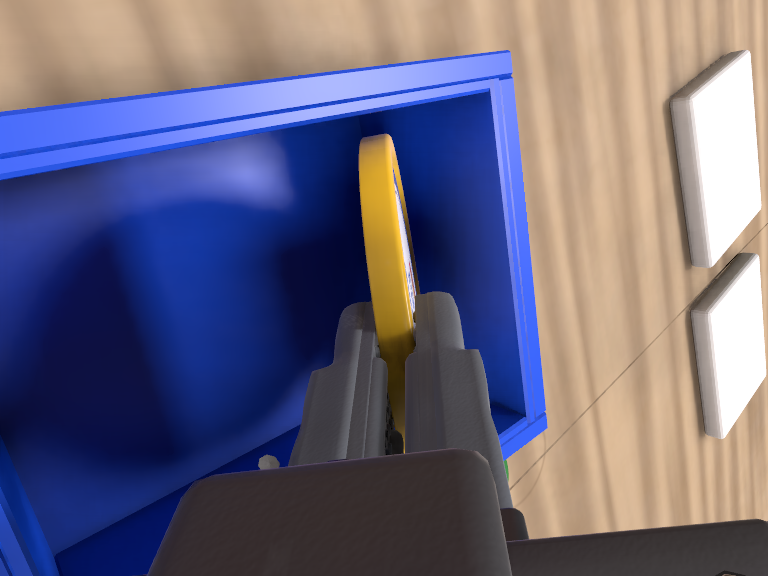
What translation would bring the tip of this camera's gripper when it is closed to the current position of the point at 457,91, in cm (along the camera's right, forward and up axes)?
(1.9, 3.2, 8.1)

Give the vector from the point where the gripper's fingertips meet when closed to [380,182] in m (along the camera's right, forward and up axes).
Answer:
(-0.007, -0.010, 0.042)

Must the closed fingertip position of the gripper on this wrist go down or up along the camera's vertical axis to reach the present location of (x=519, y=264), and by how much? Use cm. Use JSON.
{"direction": "up", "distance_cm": 2.4}

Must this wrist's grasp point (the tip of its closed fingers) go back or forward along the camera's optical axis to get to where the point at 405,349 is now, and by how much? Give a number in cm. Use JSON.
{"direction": "back", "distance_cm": 2.1}

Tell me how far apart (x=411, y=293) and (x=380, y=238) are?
0.053 m

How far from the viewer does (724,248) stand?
0.515 metres

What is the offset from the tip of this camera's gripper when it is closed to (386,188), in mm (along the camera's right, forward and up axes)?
(-5, -12, 40)

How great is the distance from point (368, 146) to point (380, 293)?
50mm

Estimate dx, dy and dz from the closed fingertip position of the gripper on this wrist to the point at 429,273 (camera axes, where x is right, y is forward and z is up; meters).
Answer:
(0.015, 0.103, 0.021)

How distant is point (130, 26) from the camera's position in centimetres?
20.6

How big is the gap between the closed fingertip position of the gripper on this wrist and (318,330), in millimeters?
117

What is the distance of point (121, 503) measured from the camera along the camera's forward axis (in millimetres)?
221

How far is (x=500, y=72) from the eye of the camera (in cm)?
20.1

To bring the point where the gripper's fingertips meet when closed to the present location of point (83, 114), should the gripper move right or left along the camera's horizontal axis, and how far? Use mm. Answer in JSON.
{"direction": "left", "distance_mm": 72}

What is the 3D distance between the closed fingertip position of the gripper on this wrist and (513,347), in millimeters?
91

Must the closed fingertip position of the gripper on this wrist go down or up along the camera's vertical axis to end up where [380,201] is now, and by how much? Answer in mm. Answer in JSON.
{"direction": "up", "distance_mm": 37}

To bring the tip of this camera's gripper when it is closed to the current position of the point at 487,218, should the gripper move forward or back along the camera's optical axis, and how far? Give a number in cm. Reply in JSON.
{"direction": "forward", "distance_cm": 6.4}

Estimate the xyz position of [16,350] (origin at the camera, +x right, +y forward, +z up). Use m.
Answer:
(-0.127, 0.192, -0.022)

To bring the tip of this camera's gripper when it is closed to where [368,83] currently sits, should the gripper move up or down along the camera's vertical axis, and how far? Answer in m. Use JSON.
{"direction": "up", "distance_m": 0.076}

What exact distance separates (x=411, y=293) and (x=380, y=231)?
53 millimetres
